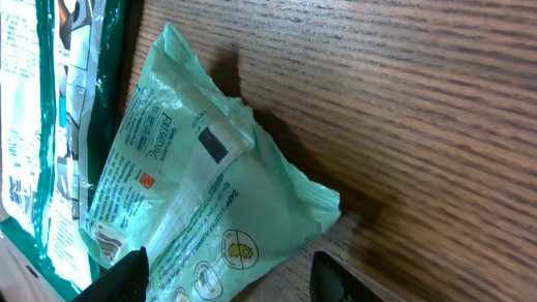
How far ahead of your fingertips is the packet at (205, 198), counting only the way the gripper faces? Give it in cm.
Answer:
1.5 cm
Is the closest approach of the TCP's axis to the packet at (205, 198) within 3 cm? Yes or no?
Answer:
yes
